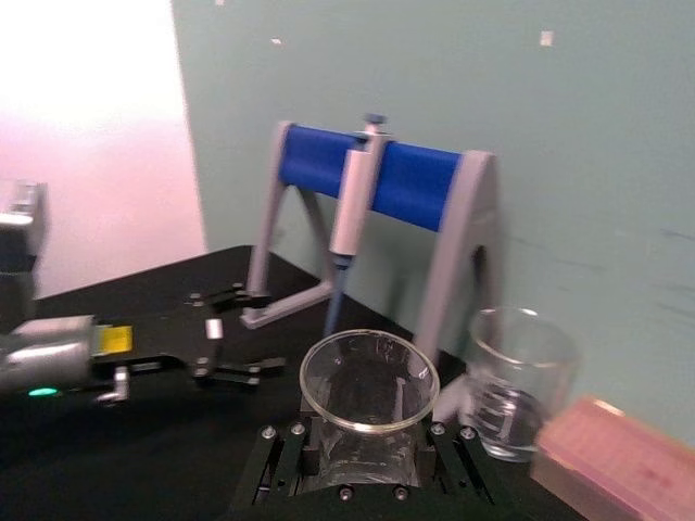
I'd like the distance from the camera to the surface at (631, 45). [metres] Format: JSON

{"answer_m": 0.318}

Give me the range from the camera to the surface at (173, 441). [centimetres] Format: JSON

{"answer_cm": 41.2}

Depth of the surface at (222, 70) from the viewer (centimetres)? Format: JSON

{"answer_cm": 80.5}

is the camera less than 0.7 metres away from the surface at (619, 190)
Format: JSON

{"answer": true}

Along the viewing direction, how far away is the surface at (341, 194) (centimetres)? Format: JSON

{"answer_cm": 41.9}

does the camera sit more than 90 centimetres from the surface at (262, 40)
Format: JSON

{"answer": false}

